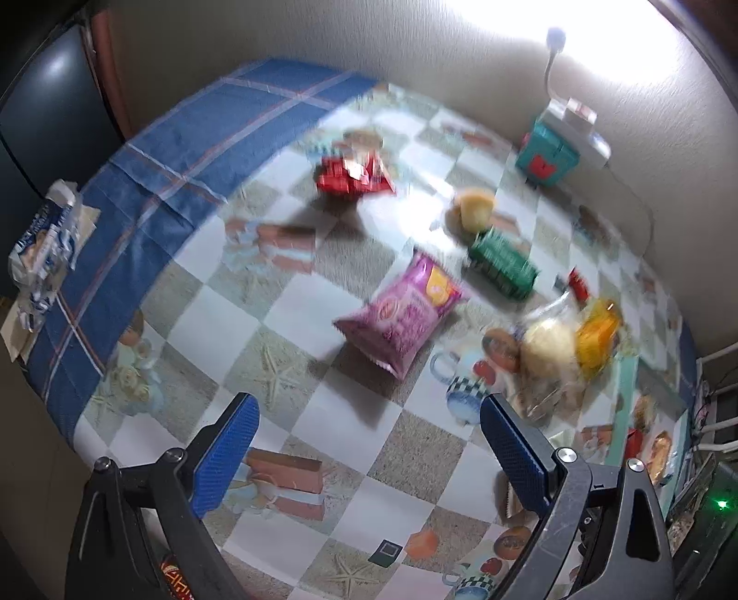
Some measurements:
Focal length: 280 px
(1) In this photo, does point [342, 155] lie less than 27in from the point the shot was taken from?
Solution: yes
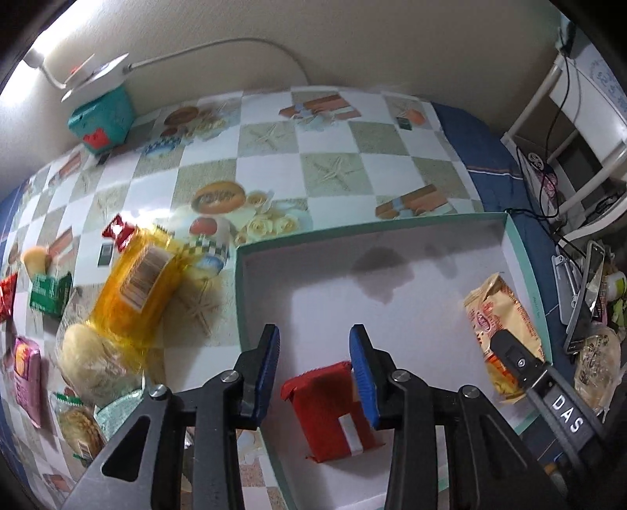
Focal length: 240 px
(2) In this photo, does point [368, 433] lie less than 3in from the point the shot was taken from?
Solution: no
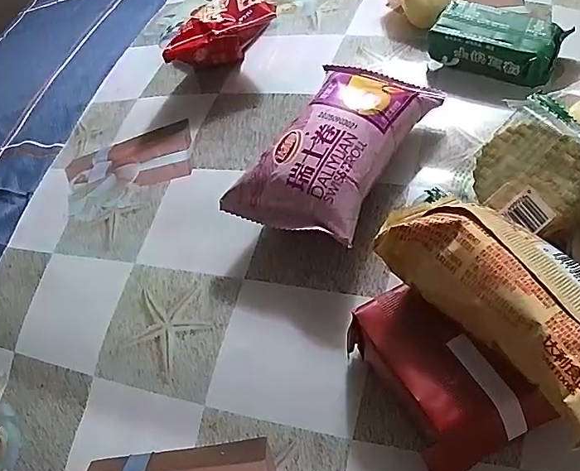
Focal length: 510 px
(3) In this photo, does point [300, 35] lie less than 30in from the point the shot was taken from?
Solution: yes
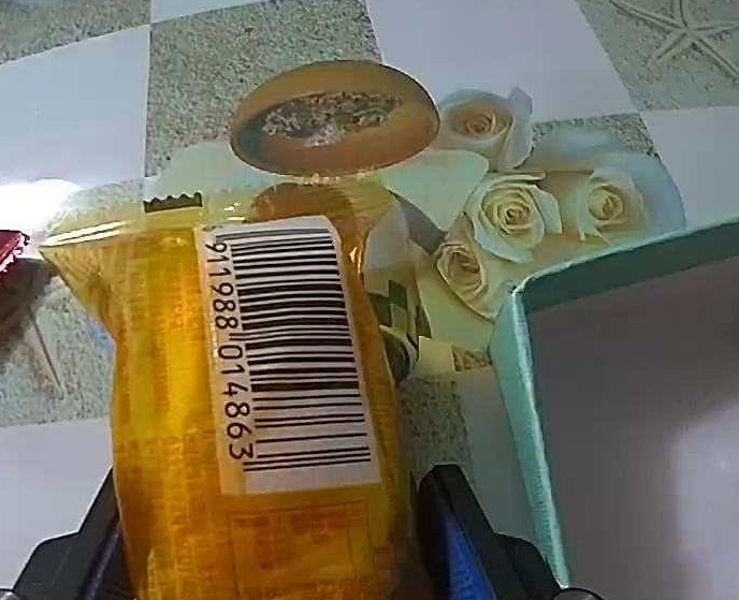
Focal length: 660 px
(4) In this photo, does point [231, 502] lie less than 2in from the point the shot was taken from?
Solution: no
